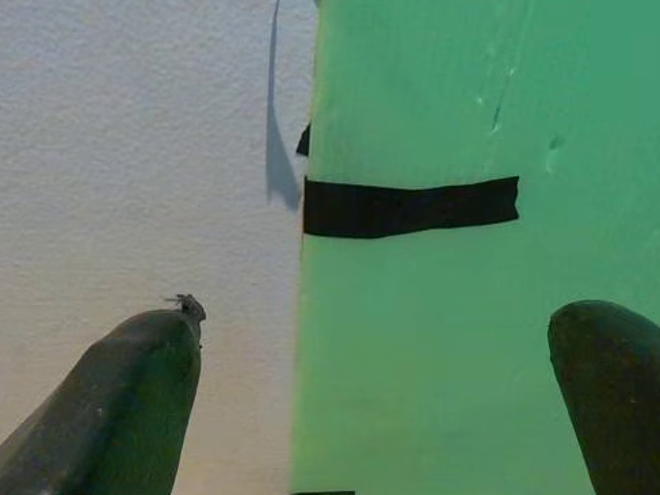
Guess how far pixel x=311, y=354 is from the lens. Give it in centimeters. 20.1 centimeters
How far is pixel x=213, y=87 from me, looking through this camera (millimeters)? 154 millimeters
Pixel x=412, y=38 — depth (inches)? 6.0 inches
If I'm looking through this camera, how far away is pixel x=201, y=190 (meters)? 0.169 meters
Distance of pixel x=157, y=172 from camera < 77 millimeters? no
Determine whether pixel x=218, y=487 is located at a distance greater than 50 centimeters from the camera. no
